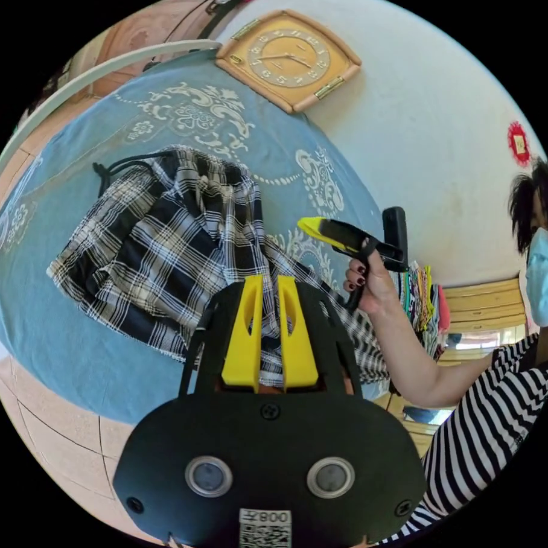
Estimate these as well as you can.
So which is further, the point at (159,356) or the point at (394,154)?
point at (394,154)
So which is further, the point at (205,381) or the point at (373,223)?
point at (373,223)
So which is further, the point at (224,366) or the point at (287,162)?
point at (287,162)
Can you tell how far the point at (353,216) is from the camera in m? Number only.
0.523
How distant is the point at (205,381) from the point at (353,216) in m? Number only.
0.602
